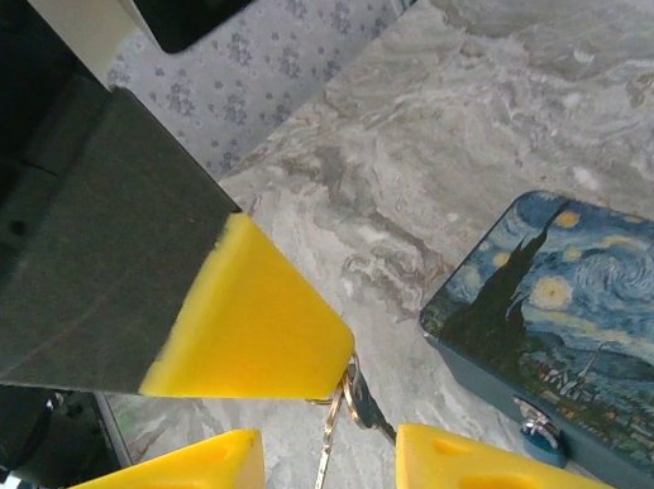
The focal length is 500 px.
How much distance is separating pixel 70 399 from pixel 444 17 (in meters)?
0.687

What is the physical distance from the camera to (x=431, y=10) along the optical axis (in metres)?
0.741

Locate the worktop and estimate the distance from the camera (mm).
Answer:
(525, 111), 504 mm

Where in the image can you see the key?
(327, 452)

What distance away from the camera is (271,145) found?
0.702 metres

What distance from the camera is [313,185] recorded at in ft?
1.947

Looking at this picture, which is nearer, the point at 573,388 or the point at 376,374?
the point at 573,388

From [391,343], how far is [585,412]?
0.180 m

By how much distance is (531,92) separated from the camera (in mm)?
519

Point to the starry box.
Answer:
(601, 326)

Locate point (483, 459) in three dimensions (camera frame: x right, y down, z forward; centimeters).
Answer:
(2.4, 3.3, 7.4)

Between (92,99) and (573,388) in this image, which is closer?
(92,99)

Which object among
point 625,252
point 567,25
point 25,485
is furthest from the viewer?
point 567,25

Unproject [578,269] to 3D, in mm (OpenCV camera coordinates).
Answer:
(145, 15, 283)

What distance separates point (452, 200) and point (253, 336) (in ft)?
1.316

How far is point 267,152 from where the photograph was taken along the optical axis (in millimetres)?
694

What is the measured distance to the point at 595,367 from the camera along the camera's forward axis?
0.245m

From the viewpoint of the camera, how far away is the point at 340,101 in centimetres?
69.1

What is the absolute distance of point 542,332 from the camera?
0.269 metres

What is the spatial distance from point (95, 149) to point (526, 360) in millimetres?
249
